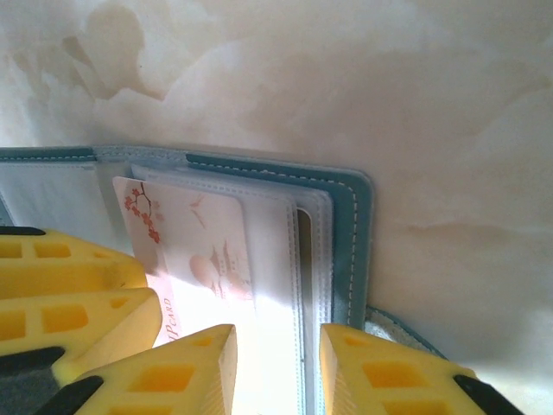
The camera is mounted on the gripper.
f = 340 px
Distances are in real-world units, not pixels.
Measured point to point, the spot at (x=371, y=24) and the spot at (x=425, y=295) are 6.5 cm apart.
Judging by eye, the spot at (x=402, y=327) is 9.4 cm from the camera.
Relative to the camera, the spot at (x=312, y=365) sits at a depth of 10.9 cm.
The z-distance from the camera to the spot at (x=425, y=295) is 8.8 cm.
Between the spot at (x=111, y=79) and the spot at (x=402, y=327), the distance is 11.8 cm.
For the spot at (x=124, y=23) versus the spot at (x=371, y=24), the deeper object is the spot at (x=124, y=23).
The depth of the spot at (x=111, y=79) is 11.1 cm.
